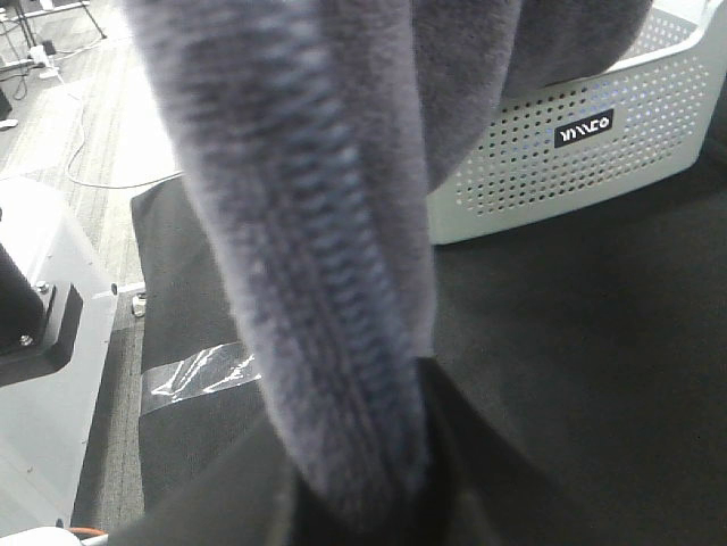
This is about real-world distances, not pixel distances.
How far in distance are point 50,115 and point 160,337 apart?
2.670 meters

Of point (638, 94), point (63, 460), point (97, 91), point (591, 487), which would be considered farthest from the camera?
point (97, 91)

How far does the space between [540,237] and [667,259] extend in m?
0.105

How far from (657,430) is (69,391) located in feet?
3.596

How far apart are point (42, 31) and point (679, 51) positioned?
13.869 ft

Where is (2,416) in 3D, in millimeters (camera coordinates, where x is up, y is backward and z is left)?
(-262, -921, 579)

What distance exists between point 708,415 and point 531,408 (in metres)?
0.111

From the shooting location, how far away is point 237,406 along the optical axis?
9.4 cm

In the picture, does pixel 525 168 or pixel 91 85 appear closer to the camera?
pixel 525 168

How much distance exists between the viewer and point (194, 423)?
0.444 metres

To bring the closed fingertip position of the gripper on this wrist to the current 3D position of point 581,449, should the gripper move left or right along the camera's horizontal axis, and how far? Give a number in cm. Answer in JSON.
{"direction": "right", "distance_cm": 14.2}

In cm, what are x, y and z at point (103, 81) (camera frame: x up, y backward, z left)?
(88.2, -294.2, 133.2)

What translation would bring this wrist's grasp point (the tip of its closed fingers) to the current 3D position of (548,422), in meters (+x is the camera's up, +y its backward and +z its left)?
(-0.085, -0.272, -0.126)

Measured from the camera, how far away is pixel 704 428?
37.1 centimetres

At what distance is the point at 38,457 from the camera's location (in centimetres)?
98.8

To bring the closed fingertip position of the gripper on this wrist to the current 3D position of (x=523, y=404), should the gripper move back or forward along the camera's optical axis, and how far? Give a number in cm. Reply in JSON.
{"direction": "forward", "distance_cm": 28.6}

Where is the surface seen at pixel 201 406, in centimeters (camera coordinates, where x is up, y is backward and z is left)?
(-12.2, -45.7, 13.0)

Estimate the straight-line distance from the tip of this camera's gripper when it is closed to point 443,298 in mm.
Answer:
380

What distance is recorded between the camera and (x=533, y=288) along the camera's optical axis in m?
0.485

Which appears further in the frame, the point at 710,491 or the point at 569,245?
the point at 569,245

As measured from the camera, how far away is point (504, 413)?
3.66 inches

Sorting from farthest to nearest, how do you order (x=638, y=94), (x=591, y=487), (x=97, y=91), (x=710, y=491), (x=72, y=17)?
1. (x=72, y=17)
2. (x=97, y=91)
3. (x=638, y=94)
4. (x=710, y=491)
5. (x=591, y=487)

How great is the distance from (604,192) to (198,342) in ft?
1.309

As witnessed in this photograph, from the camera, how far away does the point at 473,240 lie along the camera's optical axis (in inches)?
21.32

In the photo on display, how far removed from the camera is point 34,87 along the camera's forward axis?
304.7 centimetres

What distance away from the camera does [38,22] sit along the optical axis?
390.4cm
